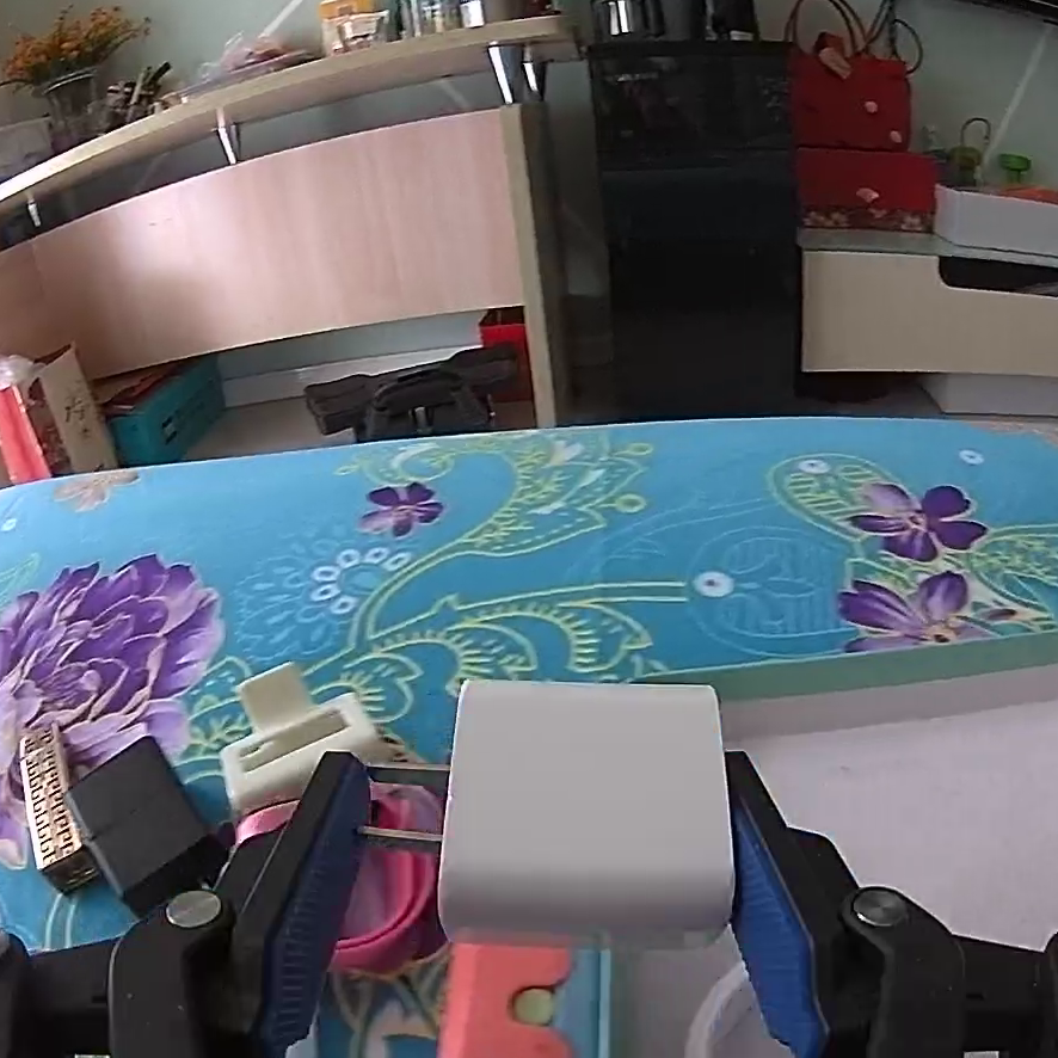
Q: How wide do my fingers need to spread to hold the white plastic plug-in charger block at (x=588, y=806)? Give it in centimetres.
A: 4 centimetres.
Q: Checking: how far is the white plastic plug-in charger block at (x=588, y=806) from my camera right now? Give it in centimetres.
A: 10 centimetres.
